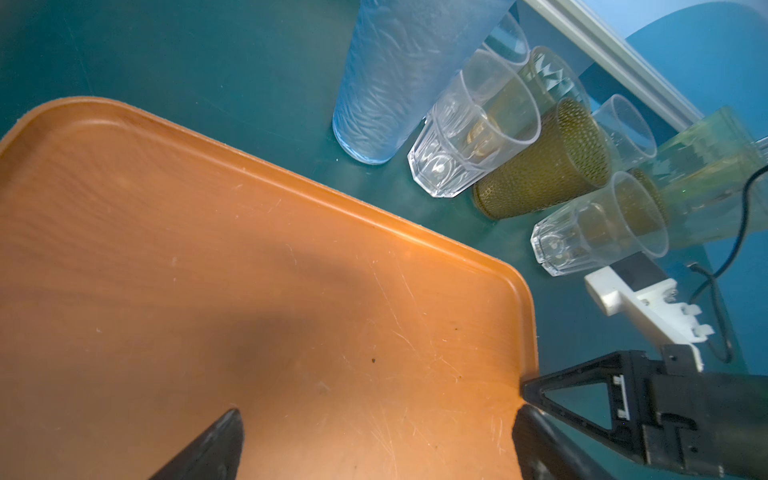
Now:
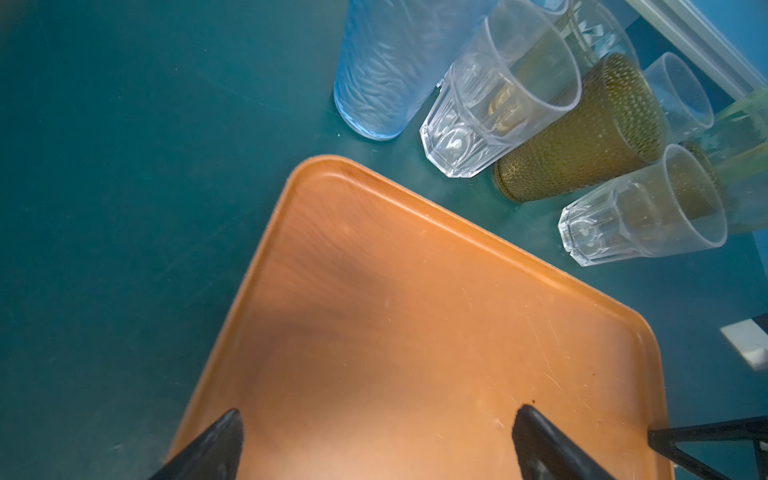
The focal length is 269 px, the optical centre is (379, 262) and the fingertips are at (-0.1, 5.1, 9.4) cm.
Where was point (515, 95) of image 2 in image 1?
[486, 130]
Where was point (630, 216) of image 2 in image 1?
[589, 232]
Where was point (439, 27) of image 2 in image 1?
[422, 77]
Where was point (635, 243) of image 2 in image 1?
[595, 255]
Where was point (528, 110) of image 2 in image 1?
[500, 141]
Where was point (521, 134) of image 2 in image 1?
[494, 161]
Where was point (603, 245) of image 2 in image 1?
[570, 256]
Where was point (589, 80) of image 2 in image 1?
[546, 119]
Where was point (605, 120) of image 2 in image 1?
[559, 152]
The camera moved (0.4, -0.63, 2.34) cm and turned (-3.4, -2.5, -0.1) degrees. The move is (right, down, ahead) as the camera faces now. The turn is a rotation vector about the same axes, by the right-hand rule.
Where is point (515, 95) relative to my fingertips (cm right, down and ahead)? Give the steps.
In image 1: (486, 130)
Lens distortion: small, but non-square pixels can throw off triangulation
Depth ≈ 16.3 cm
Right of the camera ≈ 8.3 cm
Down from the camera ≈ -9.5 cm
Offset = (right, down, depth) - fingertips = (8.3, -9.5, 16.3) - (-0.1, 5.1, 9.4) = (8.4, -14.6, 6.9) cm
If I closed now, would that point be between the fingertips? no
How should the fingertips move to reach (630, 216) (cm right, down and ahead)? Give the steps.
In image 1: (589, 232)
Lens distortion: small
With the camera's turn undone = (589, 232) rotated by (3.4, 2.5, 0.1) degrees = (611, 215)
Parallax in x = 611 - 630 = -19 px
Pixels from centre = 611 - 379 = 232 px
Depth = (focal length · move right - pixels from centre · move ahead) / parallax = (269 · 0.4 - 232 · 2.34) / (-19) = (107.6 - 542.88) / (-19) = -435.28 / (-19) = 22.9 cm
Right of the camera = (x - centre x) · depth / focal length = (630 - 379) · 22.9 / 269 = 21.4 cm
Down from the camera = (y - centre y) · depth / focal length = (216 - 262) · 22.9 / 269 = -3.9 cm
Offset = (right, down, depth) - fingertips = (21.4, -3.9, 22.9) - (-0.1, 5.1, 9.4) = (21.5, -9.0, 13.5) cm
If I closed now, would that point be between the fingertips? no
